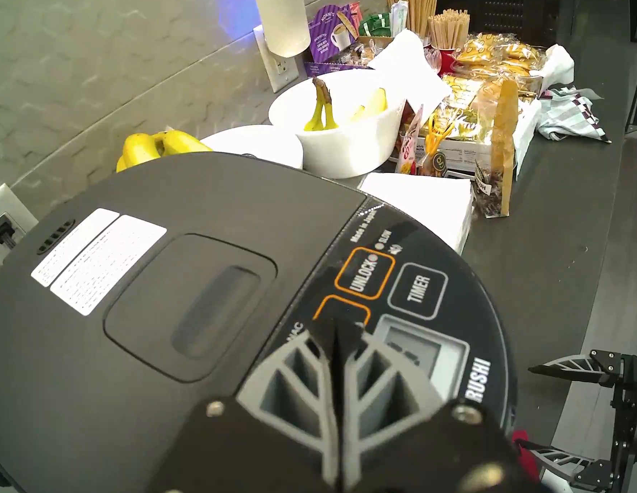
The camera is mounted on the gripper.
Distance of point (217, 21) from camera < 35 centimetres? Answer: no
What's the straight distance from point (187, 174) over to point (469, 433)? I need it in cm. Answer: Just about 18.9 centimetres.
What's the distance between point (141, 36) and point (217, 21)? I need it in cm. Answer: 13.0 centimetres or so.
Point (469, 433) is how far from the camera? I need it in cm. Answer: Looks like 6.8 centimetres.
